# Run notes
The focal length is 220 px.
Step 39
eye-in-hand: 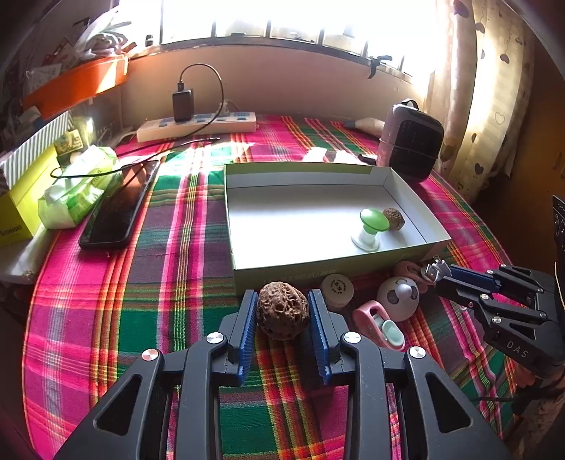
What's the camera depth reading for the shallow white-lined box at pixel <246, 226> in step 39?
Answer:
About 21.8 cm
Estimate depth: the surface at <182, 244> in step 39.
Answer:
About 19.4 cm
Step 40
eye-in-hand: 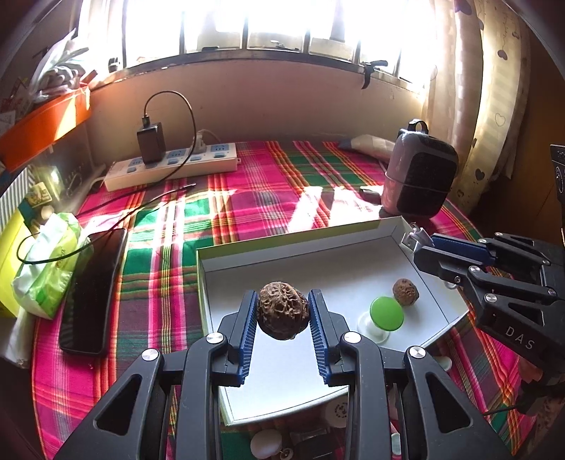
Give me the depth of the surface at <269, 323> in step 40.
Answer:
About 9.8 cm
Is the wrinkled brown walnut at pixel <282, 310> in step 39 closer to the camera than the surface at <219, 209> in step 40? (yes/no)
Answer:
Yes
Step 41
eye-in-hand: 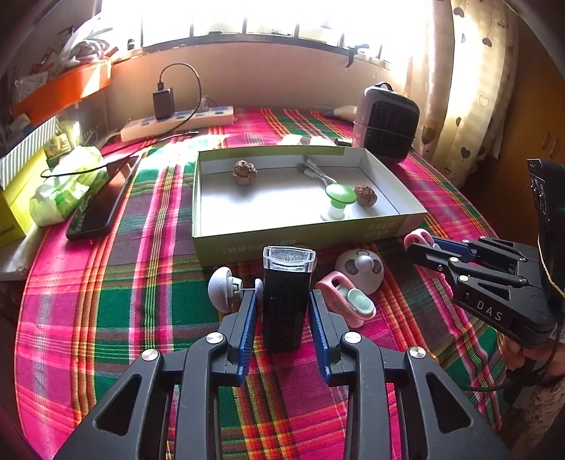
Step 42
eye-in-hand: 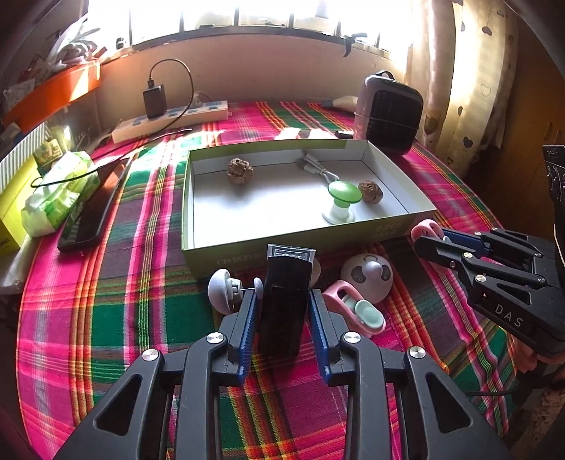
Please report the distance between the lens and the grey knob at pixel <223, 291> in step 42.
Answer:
About 10.9 cm
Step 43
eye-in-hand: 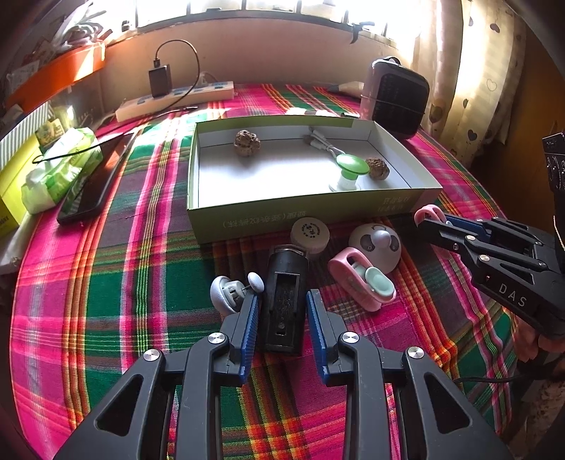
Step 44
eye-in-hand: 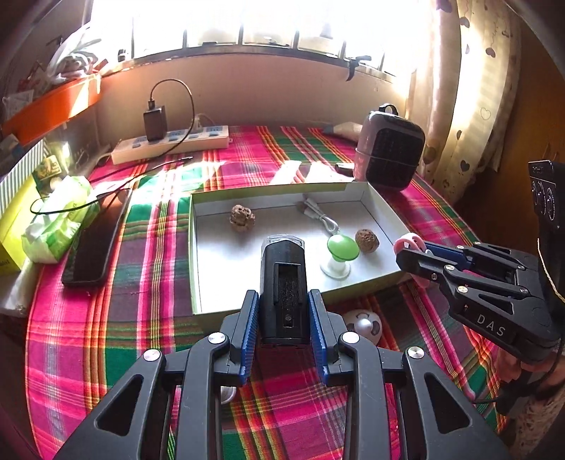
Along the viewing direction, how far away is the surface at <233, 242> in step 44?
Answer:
About 23.2 cm
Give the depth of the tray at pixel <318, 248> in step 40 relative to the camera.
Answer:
About 23.4 cm
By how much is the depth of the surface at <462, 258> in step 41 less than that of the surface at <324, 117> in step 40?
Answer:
34.0 cm
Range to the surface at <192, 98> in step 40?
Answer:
About 37.3 cm
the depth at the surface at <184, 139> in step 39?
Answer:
About 35.7 cm
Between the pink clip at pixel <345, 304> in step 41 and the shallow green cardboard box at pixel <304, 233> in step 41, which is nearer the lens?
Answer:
The pink clip
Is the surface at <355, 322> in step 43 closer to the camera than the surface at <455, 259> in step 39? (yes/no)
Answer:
Yes
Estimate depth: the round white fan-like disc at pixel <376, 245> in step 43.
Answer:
About 14.7 cm
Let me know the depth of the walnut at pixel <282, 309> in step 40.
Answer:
About 9.9 cm
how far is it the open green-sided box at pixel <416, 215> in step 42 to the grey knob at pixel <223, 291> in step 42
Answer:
About 18.4 cm
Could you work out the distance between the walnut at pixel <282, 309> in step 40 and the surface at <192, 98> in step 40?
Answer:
About 48.2 cm
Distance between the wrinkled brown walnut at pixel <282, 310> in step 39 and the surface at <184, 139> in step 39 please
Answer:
About 39.3 cm
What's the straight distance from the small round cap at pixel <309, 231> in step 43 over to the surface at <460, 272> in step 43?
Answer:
About 16.6 cm
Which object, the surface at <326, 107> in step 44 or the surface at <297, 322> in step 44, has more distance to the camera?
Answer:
The surface at <326, 107> in step 44
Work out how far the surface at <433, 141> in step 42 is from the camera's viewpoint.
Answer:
About 42.1 cm
